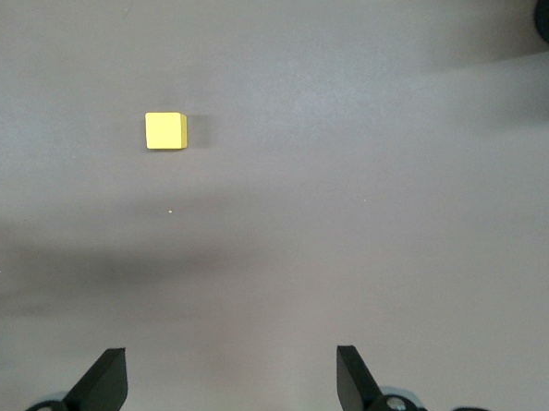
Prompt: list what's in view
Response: yellow block, grey surface, two black gripper fingers, dark object at corner

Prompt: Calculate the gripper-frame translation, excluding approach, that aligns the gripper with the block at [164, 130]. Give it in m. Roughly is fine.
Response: 0.11 meters left and 0.15 meters up

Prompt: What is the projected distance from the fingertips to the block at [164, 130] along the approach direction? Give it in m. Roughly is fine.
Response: 0.35 meters

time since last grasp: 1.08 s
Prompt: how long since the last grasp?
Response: It's been 1.08 s since the last grasp.

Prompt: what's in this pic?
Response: A small yellow block sits on a plain grey surface, with two dark gripper fingers at the bottom edge and part of a dark object in the top right corner.

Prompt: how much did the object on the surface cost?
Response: Can't tell its price from a photo.

